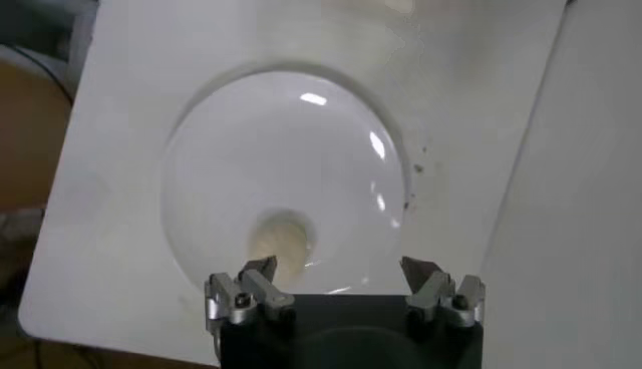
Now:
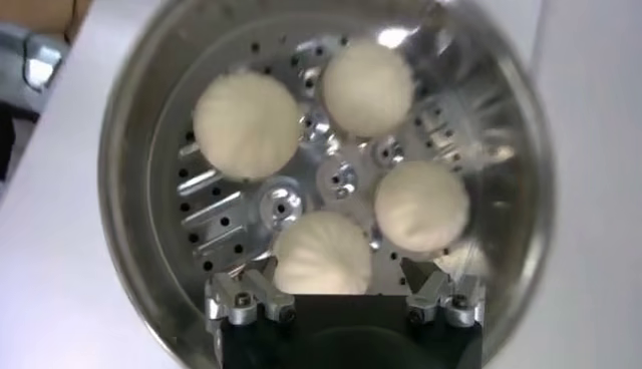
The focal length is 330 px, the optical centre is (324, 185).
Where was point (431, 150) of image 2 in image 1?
out of view
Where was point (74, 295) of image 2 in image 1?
out of view
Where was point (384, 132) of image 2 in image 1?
out of view
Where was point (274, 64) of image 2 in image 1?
out of view
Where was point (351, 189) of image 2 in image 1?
out of view
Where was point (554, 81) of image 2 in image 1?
out of view
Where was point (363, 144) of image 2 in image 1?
out of view
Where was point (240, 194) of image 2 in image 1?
out of view
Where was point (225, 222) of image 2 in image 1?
out of view
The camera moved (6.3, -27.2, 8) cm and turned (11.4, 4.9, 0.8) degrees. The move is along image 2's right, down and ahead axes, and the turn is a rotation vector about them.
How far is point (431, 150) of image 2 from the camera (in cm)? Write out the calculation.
In image 1: out of view, so can't triangulate
Depth ~ 29.4 cm
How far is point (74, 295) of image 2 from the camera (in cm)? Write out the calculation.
In image 1: out of view, so can't triangulate
Depth ~ 33.8 cm
